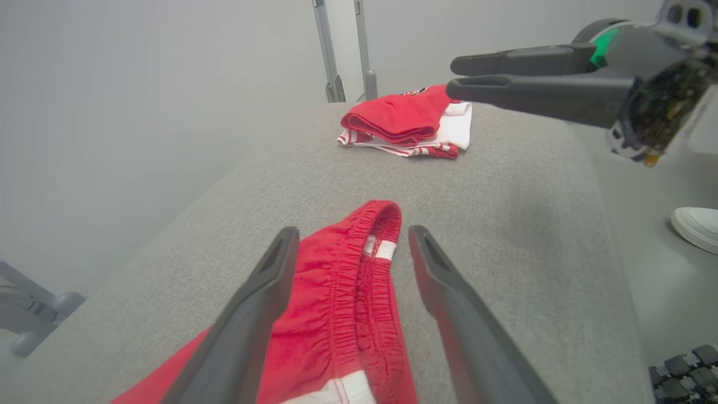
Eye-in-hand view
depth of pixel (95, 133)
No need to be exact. Roughly 17 inches.
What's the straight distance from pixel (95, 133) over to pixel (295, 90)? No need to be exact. Roughly 21 inches.
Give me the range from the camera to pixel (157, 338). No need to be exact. Roughly 8 inches.
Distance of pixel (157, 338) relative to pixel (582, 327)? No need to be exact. Roughly 12 inches.
